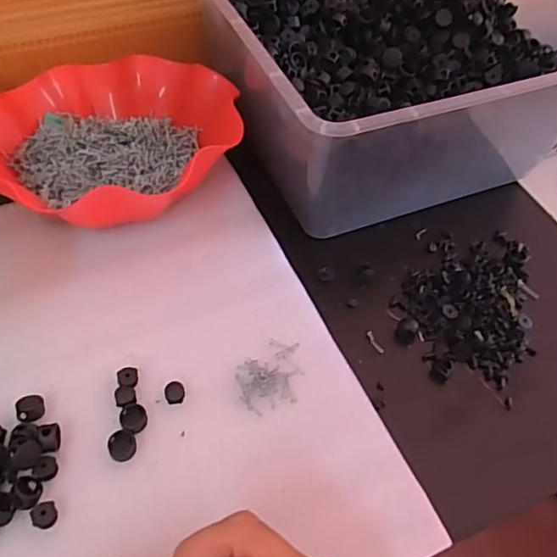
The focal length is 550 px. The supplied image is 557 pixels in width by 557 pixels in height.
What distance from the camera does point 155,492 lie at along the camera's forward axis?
1.116 feet

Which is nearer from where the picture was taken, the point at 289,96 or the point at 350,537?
the point at 350,537

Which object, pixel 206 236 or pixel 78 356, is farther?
pixel 206 236

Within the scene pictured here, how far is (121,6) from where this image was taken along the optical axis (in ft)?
1.767

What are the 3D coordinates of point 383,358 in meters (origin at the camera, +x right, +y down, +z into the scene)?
(0.078, 0.059, 0.414)

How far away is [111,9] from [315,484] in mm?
477

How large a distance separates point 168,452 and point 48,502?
7.3cm

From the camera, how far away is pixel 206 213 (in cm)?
47.3

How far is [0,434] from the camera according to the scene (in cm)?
34.7

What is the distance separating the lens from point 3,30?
0.503 m

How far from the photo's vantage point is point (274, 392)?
1.238ft

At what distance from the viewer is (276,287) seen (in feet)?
1.411

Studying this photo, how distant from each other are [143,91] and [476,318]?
0.376 metres

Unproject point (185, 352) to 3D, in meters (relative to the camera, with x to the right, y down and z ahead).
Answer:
(-0.067, 0.052, 0.395)

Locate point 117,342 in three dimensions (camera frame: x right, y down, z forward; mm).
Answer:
(-116, 45, 397)

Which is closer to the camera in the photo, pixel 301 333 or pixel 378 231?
pixel 301 333

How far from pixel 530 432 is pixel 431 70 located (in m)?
0.307

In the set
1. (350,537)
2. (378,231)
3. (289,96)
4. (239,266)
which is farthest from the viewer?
(378,231)

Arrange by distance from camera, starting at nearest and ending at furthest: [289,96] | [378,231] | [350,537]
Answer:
[350,537] → [289,96] → [378,231]

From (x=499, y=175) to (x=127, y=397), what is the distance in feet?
1.266

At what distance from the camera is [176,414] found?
0.369m

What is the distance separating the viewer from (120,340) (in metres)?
0.398

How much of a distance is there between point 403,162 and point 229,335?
18.7cm
